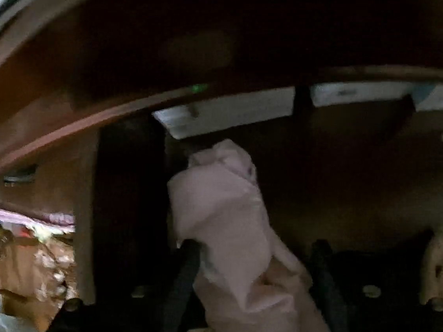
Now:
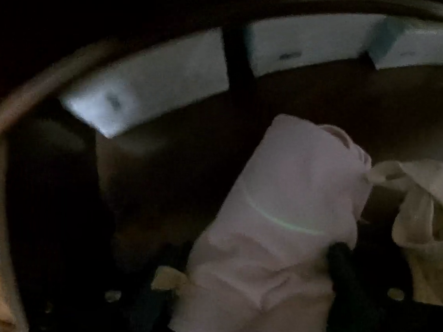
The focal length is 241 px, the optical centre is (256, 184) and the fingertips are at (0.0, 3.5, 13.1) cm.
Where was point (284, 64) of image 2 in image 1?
[340, 99]
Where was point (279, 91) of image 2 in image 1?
[332, 121]
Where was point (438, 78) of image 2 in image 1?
out of view
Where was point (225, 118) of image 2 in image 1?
[285, 141]
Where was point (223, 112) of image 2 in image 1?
[284, 135]
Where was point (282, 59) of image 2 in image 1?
[340, 95]
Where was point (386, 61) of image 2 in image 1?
[424, 104]
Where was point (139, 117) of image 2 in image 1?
[210, 126]
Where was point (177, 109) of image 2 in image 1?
[244, 126]
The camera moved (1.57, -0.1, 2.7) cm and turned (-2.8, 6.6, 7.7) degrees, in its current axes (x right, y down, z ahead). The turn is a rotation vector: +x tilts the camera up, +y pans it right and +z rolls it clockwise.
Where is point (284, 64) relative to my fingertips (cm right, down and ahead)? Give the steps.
Match in image 1: (340, 99)
Lens distortion: too large to triangulate
Estimated depth ~ 14.2 cm
Right of the camera ~ 1.8 cm
Down from the camera ~ -7.8 cm
Offset = (right, down, depth) - fingertips = (1.8, -7.8, 14.2) - (0.0, 3.5, 13.1) = (1.8, -11.3, 1.1) cm
Between the fingers? no
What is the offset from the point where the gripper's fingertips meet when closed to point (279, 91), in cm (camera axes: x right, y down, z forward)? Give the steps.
Match in image 1: (332, 121)
Lens distortion: too large to triangulate
Estimated depth ~ 14.6 cm
Right of the camera ~ 1.4 cm
Down from the camera ~ -5.9 cm
Offset = (right, down, depth) - fingertips = (1.4, -5.9, 14.6) - (0.0, 3.5, 13.1) = (1.4, -9.4, 1.5) cm
Between the fingers? no
